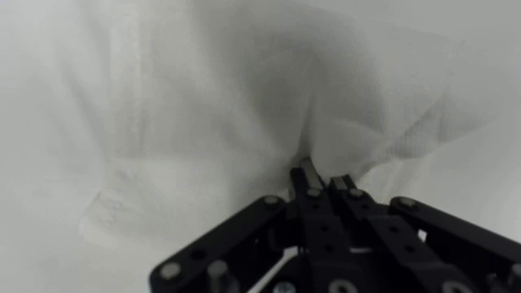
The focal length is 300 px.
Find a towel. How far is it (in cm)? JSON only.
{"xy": [259, 84], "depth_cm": 15.6}
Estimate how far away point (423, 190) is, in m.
0.181
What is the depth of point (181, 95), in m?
0.160
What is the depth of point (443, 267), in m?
0.079
